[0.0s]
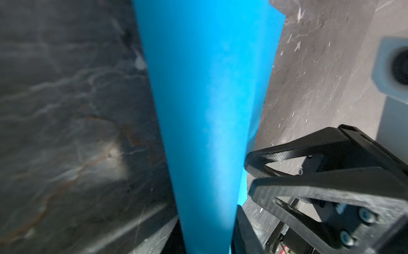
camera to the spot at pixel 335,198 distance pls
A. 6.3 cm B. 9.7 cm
B. 9.7 cm
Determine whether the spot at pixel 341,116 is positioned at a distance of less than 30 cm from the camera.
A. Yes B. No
B. No
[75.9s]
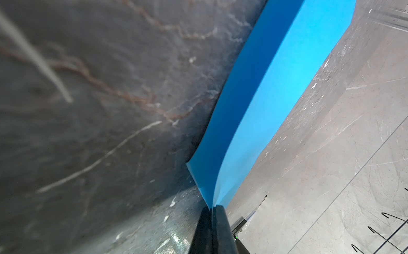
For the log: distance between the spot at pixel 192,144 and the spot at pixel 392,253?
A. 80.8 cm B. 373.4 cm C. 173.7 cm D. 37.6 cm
A. 80.8 cm
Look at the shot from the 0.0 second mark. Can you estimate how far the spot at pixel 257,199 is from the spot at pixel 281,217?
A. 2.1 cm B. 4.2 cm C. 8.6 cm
A. 2.1 cm
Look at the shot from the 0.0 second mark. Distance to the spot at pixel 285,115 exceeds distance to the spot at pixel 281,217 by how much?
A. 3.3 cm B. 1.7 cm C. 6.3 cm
C. 6.3 cm
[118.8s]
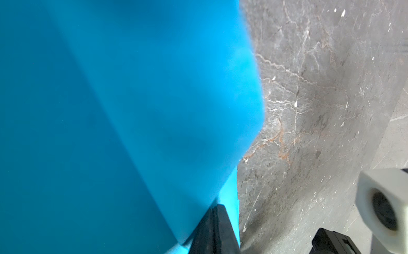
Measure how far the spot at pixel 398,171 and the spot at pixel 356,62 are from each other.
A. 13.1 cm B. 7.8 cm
A. 13.1 cm
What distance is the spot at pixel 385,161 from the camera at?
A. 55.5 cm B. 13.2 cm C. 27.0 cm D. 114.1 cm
A. 55.5 cm
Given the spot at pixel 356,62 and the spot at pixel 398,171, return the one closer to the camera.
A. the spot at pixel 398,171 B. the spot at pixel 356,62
A. the spot at pixel 398,171
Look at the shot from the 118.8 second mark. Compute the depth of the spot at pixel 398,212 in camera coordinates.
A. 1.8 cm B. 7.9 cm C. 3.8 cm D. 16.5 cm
B. 7.9 cm
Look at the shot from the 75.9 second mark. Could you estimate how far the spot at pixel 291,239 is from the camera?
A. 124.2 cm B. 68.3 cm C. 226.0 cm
B. 68.3 cm
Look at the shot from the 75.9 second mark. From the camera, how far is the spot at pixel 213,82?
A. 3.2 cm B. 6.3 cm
B. 6.3 cm
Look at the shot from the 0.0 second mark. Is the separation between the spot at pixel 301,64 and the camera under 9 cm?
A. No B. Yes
A. No
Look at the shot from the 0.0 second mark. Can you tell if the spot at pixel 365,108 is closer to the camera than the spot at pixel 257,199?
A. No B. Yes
A. No
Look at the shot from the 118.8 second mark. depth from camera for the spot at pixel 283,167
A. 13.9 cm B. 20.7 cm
A. 13.9 cm
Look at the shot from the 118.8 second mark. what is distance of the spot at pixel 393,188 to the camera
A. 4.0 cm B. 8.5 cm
B. 8.5 cm
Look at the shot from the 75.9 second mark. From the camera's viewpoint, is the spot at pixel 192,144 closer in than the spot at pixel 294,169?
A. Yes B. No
A. Yes
